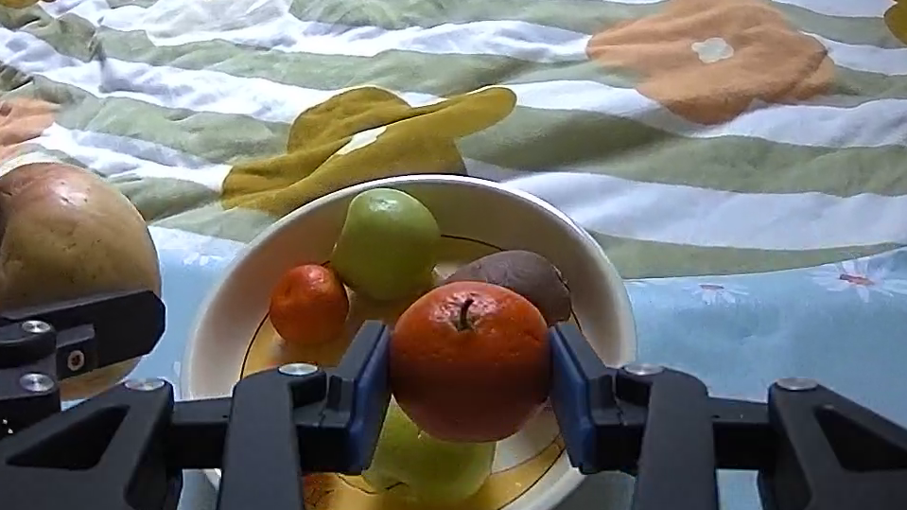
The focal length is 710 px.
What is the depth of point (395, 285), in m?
0.322
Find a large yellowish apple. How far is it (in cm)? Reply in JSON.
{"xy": [48, 232], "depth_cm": 16.1}
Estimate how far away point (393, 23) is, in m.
0.898
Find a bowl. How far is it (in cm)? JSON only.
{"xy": [479, 215], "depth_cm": 35.6}
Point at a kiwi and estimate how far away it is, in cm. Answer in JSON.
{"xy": [548, 283], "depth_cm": 30.3}
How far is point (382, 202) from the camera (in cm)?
32.7
